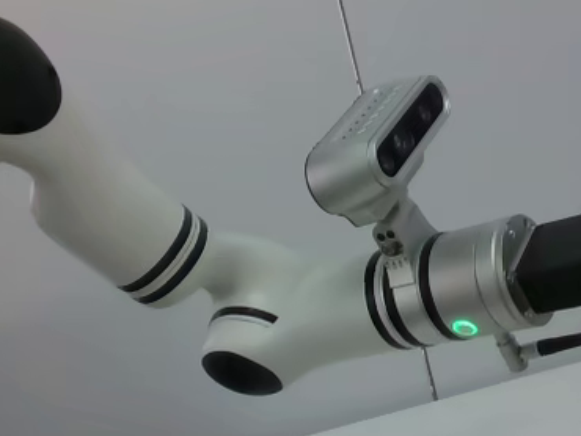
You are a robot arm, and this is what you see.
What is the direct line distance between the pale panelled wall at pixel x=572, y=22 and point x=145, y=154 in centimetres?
40.4 cm
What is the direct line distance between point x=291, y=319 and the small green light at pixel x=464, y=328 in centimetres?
10.9 cm
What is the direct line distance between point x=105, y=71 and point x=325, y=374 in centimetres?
32.9 cm
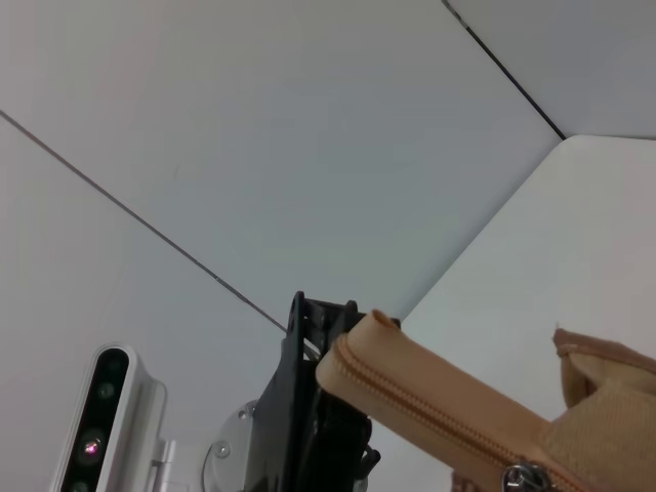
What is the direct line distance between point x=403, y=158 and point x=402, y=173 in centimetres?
1.8 cm
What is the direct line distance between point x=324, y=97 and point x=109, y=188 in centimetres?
25.8 cm
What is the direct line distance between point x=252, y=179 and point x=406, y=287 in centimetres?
23.4 cm
